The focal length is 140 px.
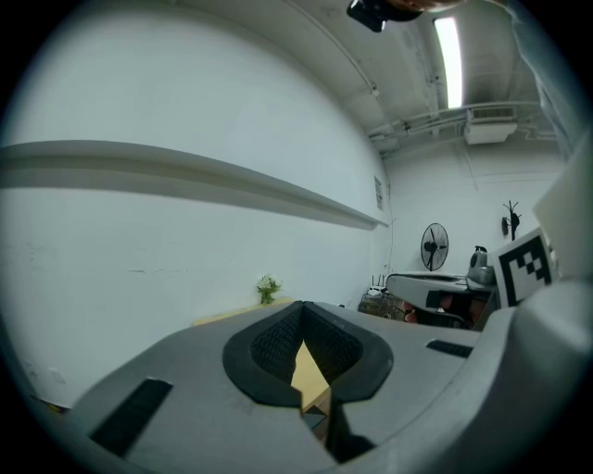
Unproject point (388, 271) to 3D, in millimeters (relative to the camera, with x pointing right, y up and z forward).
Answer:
(1931, -753, 2609)

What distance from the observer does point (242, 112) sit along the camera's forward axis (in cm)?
52.9

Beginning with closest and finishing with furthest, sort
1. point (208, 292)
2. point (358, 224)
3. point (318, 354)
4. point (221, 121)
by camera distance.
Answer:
point (318, 354), point (221, 121), point (208, 292), point (358, 224)

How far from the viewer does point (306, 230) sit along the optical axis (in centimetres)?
108.8

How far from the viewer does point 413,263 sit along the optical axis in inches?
90.84

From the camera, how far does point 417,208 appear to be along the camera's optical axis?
2.344 m

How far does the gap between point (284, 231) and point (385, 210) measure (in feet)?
7.863

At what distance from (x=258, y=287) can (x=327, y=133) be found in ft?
4.515

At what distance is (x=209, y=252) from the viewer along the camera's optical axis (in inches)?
24.47

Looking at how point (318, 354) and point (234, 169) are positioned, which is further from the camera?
point (234, 169)

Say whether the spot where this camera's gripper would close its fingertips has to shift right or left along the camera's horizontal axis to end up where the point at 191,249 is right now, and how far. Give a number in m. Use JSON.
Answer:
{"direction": "left", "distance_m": 0.503}

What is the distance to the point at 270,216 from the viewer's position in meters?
0.867

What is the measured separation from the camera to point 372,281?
2144mm

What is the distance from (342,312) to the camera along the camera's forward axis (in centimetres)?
9.0

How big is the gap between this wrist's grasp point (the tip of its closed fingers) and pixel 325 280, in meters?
1.235

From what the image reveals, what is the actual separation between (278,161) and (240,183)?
24.5 cm

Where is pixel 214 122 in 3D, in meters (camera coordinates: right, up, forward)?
(-0.356, 0.490, 0.450)

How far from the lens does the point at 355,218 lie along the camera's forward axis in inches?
68.11

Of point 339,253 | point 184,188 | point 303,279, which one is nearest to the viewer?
point 184,188

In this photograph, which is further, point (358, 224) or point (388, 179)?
point (388, 179)

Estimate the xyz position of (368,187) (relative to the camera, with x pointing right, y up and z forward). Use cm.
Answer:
(97.2, 67.1, 174.2)

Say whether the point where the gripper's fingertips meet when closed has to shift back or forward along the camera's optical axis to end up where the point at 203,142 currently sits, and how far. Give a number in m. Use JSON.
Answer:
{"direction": "forward", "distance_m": 0.327}

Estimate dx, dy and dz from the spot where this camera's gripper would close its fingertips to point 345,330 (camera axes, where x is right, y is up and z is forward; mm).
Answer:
(19, 0, -42)

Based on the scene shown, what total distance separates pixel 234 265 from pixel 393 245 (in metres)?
3.051

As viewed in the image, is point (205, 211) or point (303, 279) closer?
point (205, 211)

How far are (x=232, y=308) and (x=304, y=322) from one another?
76.3cm

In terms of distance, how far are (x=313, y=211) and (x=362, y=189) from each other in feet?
2.824
